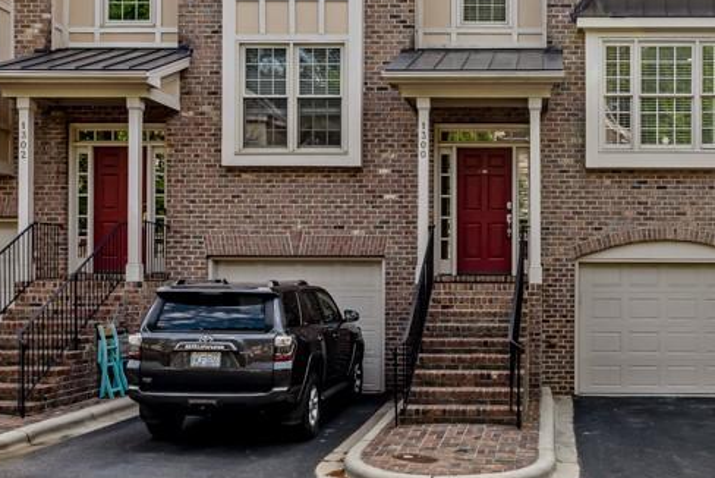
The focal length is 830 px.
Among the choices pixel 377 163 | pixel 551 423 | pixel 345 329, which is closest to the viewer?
pixel 551 423

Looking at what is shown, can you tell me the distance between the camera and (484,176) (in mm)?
14899

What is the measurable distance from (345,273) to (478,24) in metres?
5.09

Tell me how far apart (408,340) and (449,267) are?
3683 mm

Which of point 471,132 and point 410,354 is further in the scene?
point 471,132

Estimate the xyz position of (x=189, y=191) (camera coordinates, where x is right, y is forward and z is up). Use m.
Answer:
(-2.74, 15.48, 0.79)

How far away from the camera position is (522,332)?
38.7ft

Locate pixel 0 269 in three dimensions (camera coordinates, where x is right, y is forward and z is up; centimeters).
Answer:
(-590, 1608, -57)

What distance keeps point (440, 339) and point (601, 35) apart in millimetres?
5944

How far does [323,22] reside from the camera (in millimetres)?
15218

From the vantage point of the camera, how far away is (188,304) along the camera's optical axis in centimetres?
1014

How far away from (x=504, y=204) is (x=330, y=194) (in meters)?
3.05

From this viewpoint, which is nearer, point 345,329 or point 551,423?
point 551,423

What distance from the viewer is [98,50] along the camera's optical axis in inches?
648

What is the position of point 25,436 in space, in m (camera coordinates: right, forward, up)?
(-3.67, 10.58, -2.30)

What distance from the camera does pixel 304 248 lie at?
14.8 meters

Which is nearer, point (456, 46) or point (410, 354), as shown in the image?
point (410, 354)

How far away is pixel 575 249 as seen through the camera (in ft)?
44.8

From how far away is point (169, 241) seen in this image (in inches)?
606

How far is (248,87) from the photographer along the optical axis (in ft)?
51.1

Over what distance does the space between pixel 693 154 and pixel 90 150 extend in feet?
36.0

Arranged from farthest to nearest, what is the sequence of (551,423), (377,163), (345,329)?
(377,163) > (345,329) > (551,423)

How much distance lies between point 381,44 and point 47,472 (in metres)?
8.80
